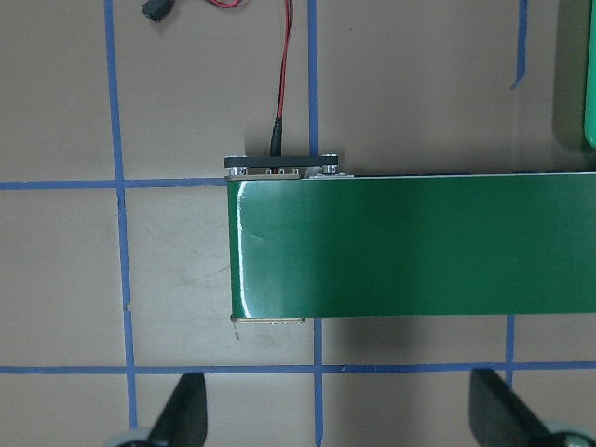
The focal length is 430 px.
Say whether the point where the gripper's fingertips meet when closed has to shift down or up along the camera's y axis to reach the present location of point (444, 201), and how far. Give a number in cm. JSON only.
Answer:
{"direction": "up", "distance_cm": 8.2}

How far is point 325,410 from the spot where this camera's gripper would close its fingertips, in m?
0.432

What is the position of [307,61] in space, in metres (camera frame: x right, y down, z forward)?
(0.009, -0.193, 0.510)

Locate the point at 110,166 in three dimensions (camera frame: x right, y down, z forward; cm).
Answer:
(-23.2, -7.2, 52.7)

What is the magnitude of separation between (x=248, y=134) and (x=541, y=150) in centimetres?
35.1

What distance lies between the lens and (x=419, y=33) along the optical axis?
504 millimetres

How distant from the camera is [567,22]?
1.634 feet

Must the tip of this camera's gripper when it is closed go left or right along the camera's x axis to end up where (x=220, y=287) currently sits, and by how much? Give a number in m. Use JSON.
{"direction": "left", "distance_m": 0.113}

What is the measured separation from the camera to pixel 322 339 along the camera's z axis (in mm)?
544

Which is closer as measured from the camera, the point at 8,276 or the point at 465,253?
the point at 465,253

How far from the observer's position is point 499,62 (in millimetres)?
505

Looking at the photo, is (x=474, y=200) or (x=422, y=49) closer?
(x=474, y=200)

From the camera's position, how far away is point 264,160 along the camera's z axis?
462mm

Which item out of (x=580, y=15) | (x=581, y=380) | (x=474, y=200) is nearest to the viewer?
(x=474, y=200)

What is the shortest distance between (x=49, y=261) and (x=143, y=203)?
142 mm

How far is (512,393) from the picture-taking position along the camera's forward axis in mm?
126

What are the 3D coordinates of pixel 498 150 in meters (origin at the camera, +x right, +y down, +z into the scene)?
(0.236, -0.089, 0.515)

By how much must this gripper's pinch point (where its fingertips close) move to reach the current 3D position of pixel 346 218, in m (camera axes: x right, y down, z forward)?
(0.036, -0.065, 0.295)

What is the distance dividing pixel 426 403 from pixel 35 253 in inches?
20.80

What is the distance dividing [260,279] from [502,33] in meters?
0.398

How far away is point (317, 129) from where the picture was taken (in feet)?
1.698

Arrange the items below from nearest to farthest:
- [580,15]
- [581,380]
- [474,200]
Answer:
[474,200], [580,15], [581,380]

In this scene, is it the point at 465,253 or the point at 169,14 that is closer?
the point at 465,253

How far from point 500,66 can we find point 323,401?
1.517ft

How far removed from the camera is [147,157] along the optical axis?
52.5 cm

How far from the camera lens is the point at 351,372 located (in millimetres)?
547

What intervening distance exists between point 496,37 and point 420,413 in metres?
0.467
